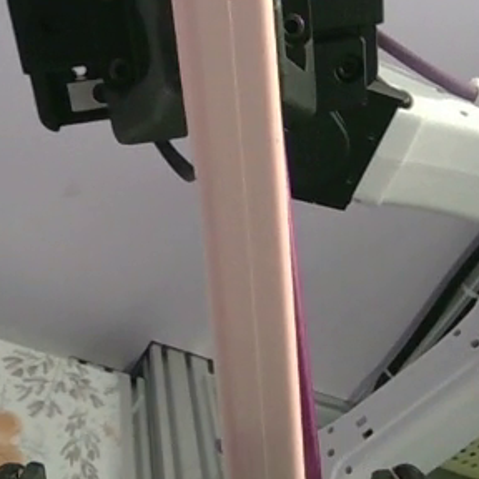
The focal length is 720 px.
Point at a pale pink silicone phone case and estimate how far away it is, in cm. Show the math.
Position in the image: (237, 145)
Edges: (198, 185), (284, 175)
Apparent span = √((284 − 198)² + (185 − 175)²) = 87 px
Actual span ≈ 1.2 cm
Depth = focal length × actual span / apparent span = 720 × 1.2 / 87 = 9.9 cm
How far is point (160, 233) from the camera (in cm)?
74.8
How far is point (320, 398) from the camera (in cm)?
87.6
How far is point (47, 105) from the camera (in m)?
0.214
